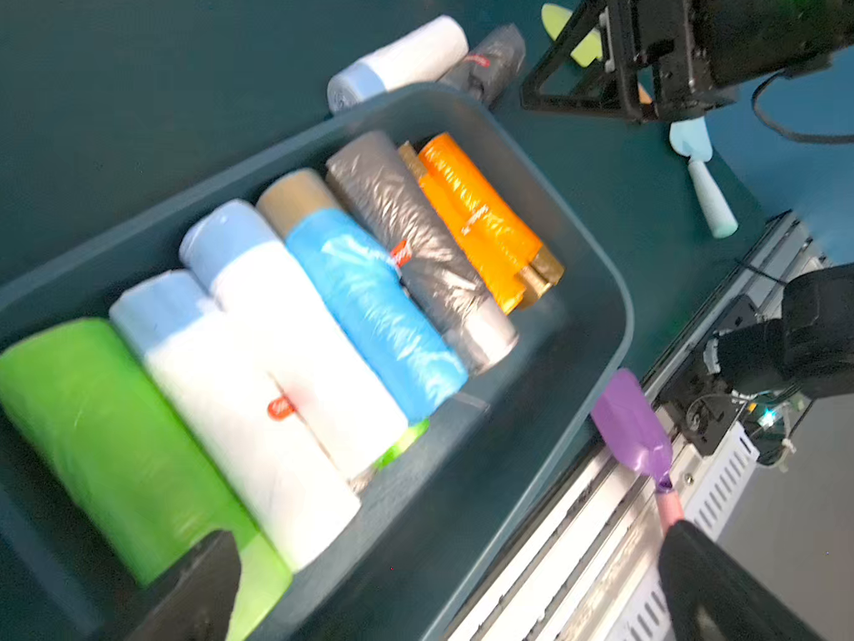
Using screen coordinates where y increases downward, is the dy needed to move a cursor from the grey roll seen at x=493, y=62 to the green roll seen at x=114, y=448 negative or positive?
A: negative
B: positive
B
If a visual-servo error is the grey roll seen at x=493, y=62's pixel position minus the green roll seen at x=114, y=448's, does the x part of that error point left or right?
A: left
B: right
B
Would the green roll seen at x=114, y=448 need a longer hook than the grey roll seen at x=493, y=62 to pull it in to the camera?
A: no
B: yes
A
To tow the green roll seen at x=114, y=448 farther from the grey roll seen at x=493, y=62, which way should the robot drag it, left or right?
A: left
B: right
A
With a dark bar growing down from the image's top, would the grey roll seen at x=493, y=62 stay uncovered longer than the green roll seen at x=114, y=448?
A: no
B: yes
A
